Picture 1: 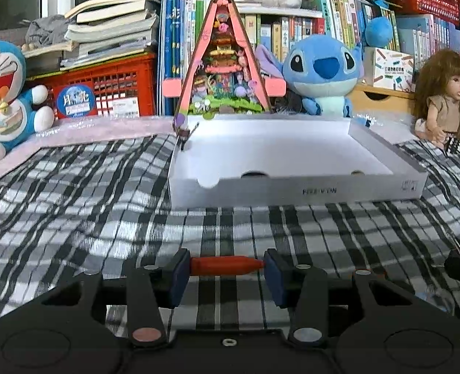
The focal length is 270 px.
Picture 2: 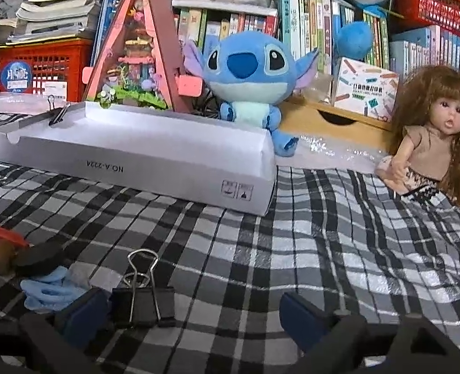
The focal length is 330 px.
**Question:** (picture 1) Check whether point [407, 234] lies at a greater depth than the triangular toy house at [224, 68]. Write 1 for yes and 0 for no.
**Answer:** 0

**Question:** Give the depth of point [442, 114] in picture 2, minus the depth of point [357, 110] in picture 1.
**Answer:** -0.127 m

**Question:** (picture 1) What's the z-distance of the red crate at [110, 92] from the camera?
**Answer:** approx. 0.522 m

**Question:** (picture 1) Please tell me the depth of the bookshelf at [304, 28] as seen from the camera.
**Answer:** approx. 0.514 m

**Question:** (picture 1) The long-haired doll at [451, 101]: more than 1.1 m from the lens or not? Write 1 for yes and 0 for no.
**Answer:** 0

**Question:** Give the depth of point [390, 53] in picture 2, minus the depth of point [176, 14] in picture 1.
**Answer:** 0.107 m

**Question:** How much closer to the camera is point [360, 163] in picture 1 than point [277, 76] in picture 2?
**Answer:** 0.106 m

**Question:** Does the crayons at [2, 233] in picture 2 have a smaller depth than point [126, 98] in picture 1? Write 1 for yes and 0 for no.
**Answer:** 1

